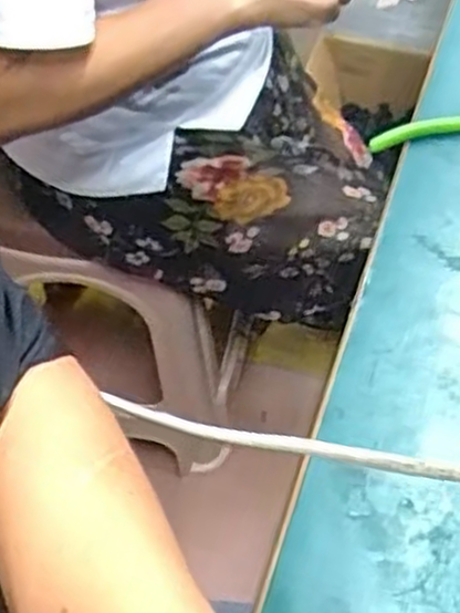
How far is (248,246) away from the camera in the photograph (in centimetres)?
89.2

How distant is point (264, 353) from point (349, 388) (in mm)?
749

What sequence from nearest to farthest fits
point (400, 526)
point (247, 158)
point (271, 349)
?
point (400, 526) < point (247, 158) < point (271, 349)

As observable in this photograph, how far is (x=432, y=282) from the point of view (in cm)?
50.8

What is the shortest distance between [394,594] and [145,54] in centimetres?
46.5

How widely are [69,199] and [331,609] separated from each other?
1.958 ft

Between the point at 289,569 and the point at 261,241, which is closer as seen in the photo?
the point at 289,569

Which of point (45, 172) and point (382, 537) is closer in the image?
point (382, 537)

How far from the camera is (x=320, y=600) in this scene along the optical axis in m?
0.392

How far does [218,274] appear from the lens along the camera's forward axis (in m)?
0.932

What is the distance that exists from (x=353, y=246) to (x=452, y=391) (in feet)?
1.537

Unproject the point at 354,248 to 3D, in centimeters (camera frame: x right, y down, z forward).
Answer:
(13.3, -6.1, 91.3)

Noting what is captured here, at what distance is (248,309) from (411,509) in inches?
22.71

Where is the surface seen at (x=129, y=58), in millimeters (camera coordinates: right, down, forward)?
(-79, -195, 677)

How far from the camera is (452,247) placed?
0.524m

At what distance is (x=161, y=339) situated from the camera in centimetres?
104.8

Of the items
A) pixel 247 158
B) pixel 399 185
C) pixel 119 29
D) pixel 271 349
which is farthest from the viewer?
pixel 271 349

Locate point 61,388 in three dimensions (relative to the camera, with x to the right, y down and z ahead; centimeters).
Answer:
(-7.4, 3.6, 37.2)

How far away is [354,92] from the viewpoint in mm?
1436

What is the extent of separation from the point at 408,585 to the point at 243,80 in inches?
23.58

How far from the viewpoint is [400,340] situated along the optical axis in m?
0.484

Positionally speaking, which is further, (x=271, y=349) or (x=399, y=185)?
(x=271, y=349)

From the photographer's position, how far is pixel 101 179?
0.858 m
